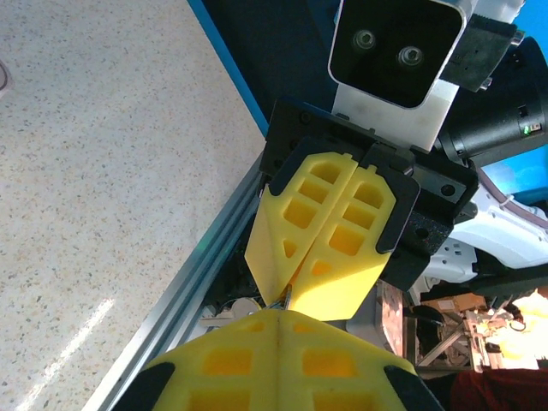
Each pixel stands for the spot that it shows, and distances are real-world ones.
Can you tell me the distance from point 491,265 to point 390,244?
36.8 cm

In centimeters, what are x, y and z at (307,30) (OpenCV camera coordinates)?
(6.1, -31.3, 59.4)

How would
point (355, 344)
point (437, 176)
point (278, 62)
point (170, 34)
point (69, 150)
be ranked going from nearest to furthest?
point (355, 344) → point (437, 176) → point (69, 150) → point (170, 34) → point (278, 62)

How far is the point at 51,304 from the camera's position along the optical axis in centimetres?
29.3

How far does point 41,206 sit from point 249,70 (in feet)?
1.59

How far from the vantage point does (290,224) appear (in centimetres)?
11.7

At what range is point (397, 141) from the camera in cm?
16.5

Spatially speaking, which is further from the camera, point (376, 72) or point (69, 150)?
point (69, 150)

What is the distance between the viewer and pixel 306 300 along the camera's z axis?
0.352 ft

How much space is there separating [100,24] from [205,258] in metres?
0.32

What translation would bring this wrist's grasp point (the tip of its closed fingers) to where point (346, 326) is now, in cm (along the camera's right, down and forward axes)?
(16.5, 24.5, 66.9)

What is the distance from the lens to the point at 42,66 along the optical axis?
333mm

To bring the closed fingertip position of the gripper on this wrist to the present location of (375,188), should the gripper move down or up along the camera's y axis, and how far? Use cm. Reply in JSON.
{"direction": "up", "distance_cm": 4.1}

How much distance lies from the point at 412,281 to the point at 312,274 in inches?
3.28

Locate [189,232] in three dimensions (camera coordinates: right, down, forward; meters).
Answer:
(-0.114, 0.037, 0.450)

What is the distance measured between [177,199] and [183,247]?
6.5 cm

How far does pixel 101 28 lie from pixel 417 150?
0.42 meters

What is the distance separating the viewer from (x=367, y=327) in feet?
2.43

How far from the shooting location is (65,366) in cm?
29.1

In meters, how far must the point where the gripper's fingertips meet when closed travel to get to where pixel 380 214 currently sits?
0.06

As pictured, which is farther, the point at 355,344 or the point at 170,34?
the point at 170,34

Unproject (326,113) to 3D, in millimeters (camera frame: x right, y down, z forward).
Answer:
(25, -44, 161)

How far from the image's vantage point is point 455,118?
194 mm

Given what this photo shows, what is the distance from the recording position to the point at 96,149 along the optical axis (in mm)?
363

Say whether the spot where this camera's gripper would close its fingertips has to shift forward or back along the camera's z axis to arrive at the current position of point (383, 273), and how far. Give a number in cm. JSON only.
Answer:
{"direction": "forward", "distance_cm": 7.8}

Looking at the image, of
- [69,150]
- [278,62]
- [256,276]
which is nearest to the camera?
[256,276]
